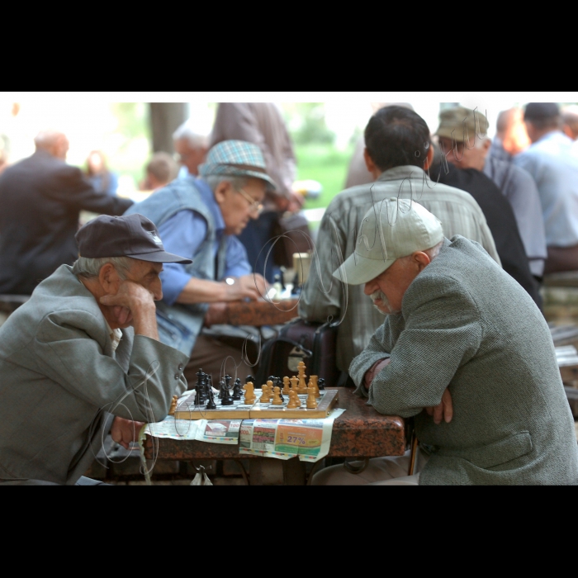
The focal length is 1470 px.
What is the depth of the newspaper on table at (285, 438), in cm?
475.8
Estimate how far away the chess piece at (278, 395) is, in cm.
512.1
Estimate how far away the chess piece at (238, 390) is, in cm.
534.4
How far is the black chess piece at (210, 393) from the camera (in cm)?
507.4
